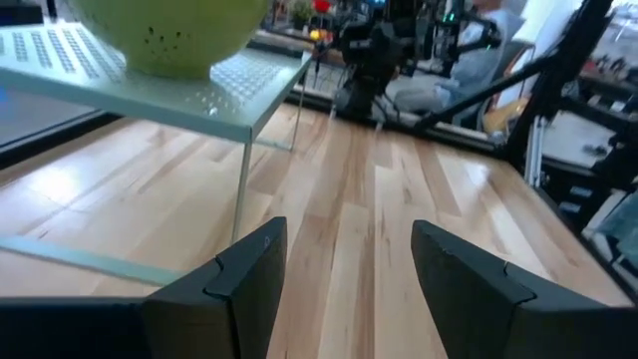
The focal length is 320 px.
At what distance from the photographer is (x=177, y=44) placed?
0.692 feet

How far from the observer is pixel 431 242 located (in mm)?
90

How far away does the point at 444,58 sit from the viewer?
21.39 inches

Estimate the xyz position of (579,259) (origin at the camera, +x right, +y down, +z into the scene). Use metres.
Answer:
(0.356, 0.106, 0.439)

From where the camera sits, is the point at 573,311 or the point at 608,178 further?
the point at 608,178

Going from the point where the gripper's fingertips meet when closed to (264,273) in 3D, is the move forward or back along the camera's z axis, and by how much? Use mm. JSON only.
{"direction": "back", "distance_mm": 32}

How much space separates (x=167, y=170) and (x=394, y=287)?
0.308 m

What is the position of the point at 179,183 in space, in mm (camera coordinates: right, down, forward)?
(-172, 2, 391)

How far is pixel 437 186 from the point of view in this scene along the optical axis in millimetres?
544

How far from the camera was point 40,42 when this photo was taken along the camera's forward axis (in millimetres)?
243

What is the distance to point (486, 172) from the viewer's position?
655 millimetres

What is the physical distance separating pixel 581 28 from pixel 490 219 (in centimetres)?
43.1

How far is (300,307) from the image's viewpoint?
0.911 ft

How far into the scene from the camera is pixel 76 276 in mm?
256

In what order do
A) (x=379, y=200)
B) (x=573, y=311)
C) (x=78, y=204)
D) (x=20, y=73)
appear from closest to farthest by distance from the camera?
(x=573, y=311)
(x=20, y=73)
(x=78, y=204)
(x=379, y=200)

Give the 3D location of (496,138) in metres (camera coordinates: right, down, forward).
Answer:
(0.445, -0.112, 0.813)

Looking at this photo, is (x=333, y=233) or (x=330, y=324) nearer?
(x=330, y=324)

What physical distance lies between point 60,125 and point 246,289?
19.41 inches

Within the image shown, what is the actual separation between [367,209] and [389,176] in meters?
0.126

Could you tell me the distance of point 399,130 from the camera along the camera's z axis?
754 mm

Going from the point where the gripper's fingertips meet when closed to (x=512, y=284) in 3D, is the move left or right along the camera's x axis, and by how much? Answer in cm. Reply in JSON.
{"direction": "right", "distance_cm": 2.8}

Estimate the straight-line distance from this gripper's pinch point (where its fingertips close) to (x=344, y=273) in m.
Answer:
0.226

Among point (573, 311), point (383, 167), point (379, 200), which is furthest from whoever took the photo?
point (383, 167)

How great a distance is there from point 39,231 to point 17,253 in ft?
0.089

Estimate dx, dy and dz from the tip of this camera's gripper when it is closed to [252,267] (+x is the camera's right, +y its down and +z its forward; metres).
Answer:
(-0.025, 0.000, -0.039)

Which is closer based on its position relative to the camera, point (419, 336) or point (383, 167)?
point (419, 336)

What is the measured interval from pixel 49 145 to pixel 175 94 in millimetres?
301
